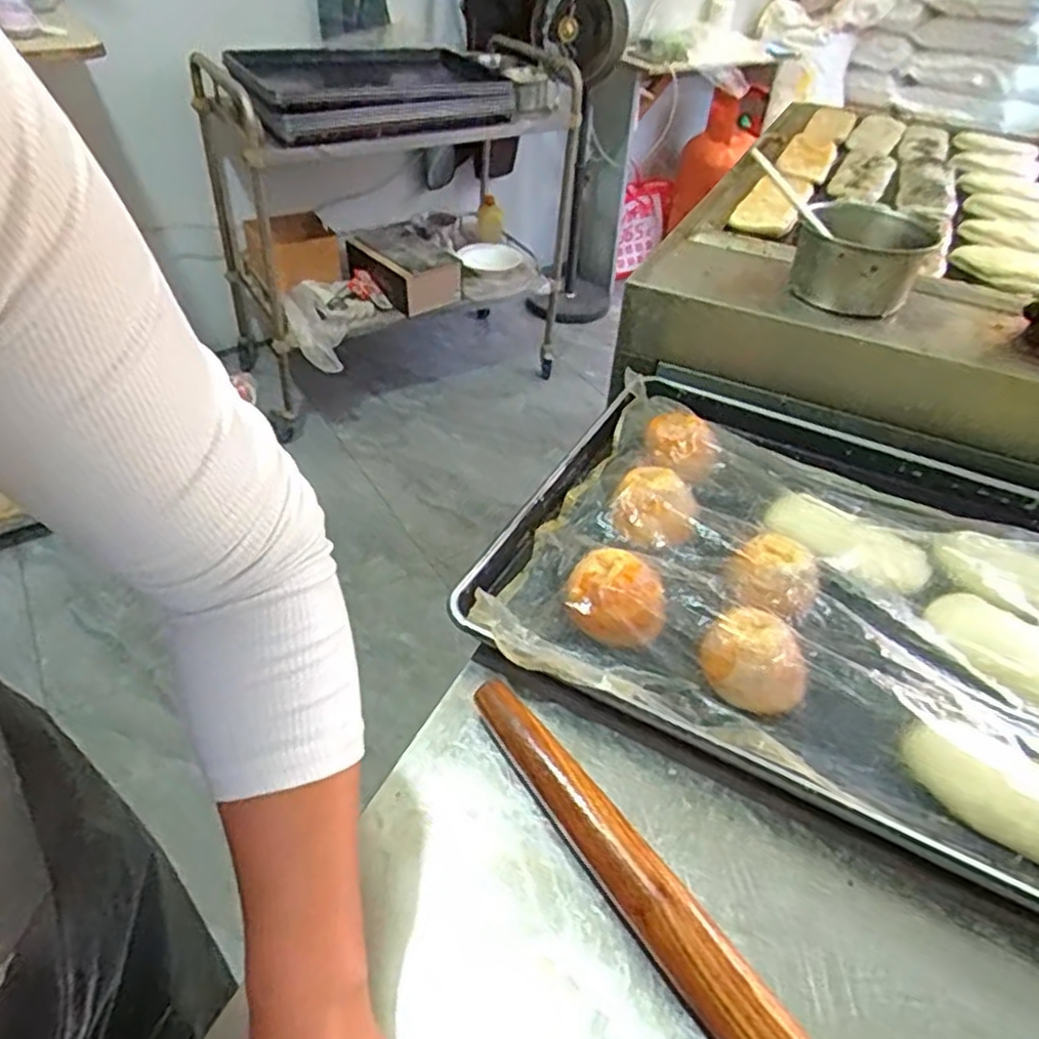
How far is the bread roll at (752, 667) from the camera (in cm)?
51.8
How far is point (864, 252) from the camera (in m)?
0.709
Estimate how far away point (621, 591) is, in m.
0.534
